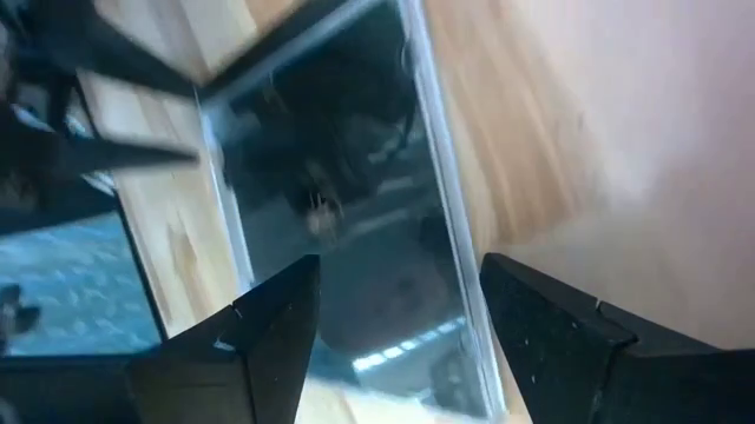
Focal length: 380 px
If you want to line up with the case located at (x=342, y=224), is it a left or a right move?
I'd say left.
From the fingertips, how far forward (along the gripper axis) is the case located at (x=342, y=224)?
Around 3.1 centimetres forward.
